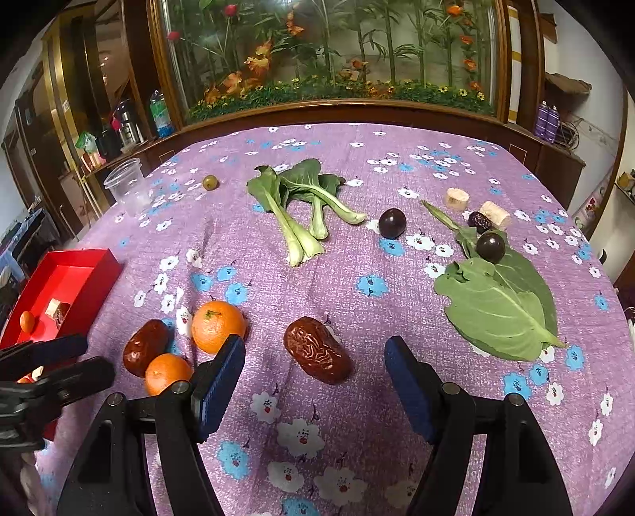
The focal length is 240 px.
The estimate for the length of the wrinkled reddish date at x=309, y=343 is 4.5cm.
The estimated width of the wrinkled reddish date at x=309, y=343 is 2.5cm.
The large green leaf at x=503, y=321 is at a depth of 13.5cm.
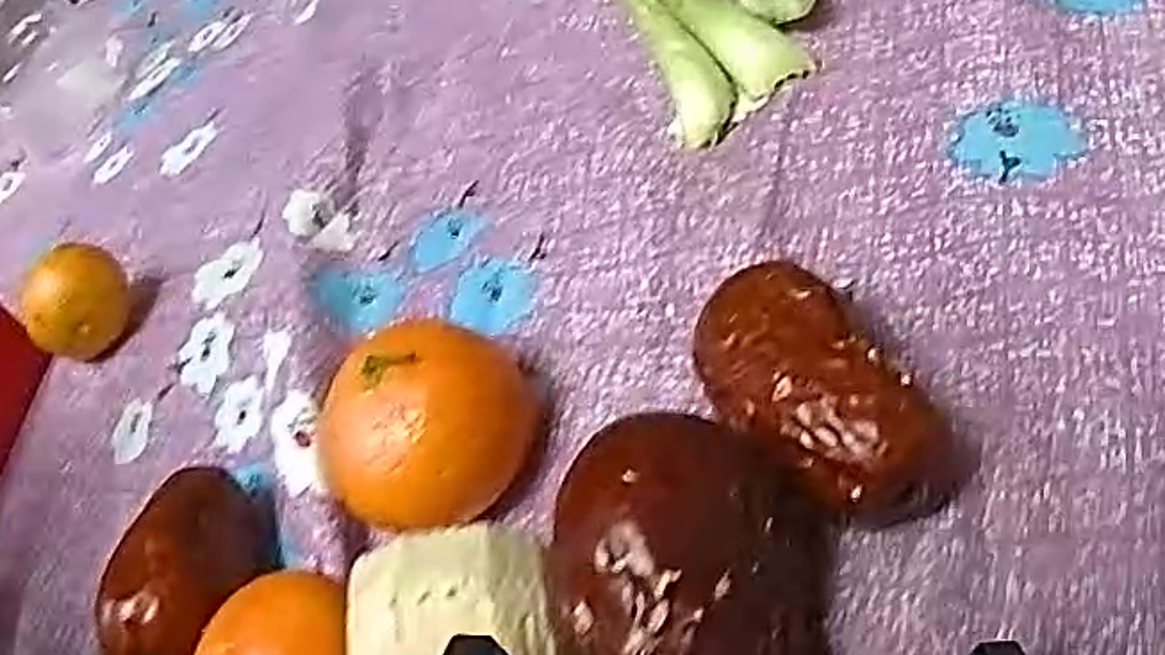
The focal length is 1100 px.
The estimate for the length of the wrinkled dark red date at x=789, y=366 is 4.5cm.
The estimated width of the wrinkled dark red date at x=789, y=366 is 2.0cm.
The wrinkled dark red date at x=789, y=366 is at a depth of 15.0cm.
